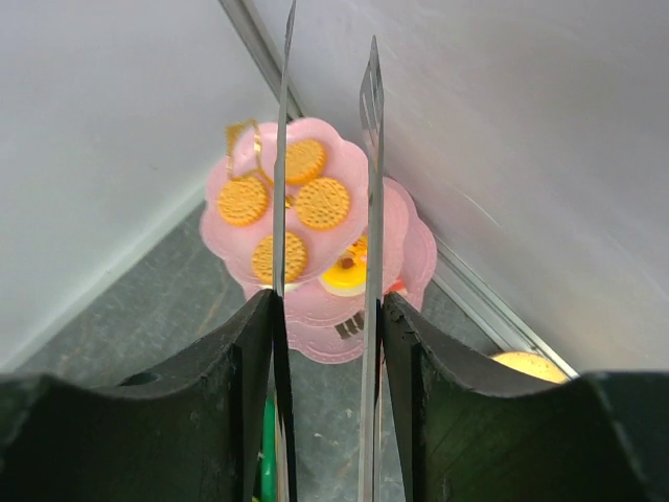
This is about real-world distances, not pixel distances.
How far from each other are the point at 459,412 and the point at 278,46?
1.781 ft

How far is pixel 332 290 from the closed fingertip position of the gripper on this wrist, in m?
0.272

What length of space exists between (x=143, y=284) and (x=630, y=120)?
2.065 ft

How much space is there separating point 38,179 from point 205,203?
0.220m

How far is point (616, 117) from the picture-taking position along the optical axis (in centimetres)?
17.2

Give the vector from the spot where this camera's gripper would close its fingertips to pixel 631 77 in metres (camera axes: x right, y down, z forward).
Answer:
(0.115, -0.083, 0.004)

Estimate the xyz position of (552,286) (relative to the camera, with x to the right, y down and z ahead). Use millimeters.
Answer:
(193, 29, 357)

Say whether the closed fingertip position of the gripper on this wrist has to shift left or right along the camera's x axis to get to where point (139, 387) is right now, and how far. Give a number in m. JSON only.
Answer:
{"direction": "left", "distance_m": 0.030}

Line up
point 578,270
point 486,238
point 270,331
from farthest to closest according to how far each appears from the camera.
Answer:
point 486,238, point 578,270, point 270,331

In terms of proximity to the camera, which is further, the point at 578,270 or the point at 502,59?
the point at 578,270

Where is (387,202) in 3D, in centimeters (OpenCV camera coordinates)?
(5.8, -5.4, 43.9)

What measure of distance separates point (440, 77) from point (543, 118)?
7.7 centimetres

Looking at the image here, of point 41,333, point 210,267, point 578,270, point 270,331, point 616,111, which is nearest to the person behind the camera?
point 270,331

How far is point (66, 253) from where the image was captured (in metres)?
0.591

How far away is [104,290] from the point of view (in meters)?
0.645

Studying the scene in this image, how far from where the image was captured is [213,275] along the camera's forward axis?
60.2 centimetres

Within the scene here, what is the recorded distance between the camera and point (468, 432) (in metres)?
0.060

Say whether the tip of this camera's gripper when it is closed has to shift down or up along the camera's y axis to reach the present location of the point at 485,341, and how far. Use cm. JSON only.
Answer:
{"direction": "down", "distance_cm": 8.8}

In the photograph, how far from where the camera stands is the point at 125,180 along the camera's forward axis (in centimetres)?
57.0

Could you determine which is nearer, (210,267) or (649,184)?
(649,184)

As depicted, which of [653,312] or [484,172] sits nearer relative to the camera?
[653,312]

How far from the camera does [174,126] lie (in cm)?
55.8

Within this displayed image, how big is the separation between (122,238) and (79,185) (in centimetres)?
12.7

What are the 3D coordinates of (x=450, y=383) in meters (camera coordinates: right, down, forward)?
(0.020, 0.022, 0.070)

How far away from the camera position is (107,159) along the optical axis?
529mm

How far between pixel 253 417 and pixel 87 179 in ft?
1.753

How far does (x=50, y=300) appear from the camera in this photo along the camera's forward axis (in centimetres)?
63.4
